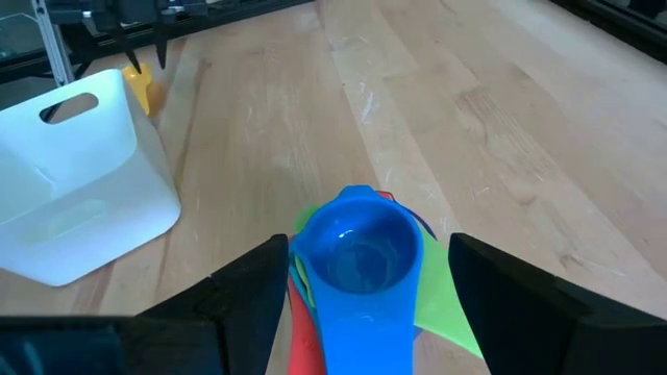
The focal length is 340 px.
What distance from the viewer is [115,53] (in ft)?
2.034

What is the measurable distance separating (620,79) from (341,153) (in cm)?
27.8

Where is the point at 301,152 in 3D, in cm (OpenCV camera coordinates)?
(-3.2, -3.7, 33.8)

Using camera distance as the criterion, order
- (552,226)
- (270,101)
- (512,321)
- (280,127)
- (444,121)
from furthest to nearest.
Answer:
(270,101) > (280,127) > (444,121) > (552,226) > (512,321)

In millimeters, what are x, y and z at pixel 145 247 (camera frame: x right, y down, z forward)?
(-165, 51, 293)

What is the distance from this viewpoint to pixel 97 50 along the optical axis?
24.31 inches

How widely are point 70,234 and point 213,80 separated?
29.6 centimetres

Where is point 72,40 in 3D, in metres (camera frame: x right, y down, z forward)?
(-0.464, -0.265, 0.593)

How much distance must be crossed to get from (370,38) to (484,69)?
17.3cm

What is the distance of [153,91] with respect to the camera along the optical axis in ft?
1.622

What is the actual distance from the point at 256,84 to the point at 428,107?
0.230 metres

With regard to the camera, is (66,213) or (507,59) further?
(507,59)

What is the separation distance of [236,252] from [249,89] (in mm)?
252

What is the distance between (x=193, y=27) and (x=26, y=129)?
0.359 metres

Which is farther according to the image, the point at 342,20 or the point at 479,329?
the point at 342,20

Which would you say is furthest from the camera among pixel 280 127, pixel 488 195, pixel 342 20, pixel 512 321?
pixel 342 20

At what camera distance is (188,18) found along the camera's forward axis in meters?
0.612

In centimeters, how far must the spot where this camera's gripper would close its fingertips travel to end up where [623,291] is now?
18.9

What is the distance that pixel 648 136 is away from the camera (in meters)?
0.269

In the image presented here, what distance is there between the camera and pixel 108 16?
413 millimetres

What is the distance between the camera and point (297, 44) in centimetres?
50.7

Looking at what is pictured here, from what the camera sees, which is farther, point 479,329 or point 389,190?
point 389,190

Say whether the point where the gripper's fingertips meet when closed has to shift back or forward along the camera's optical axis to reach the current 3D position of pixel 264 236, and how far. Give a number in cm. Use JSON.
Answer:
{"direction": "forward", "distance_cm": 16.8}

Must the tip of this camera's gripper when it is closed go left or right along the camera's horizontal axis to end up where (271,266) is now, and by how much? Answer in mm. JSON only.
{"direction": "left", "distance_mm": 26}

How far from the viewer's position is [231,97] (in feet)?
1.433

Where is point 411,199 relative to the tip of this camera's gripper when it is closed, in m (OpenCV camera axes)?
(0.052, -0.010, 0.165)

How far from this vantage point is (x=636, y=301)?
194mm
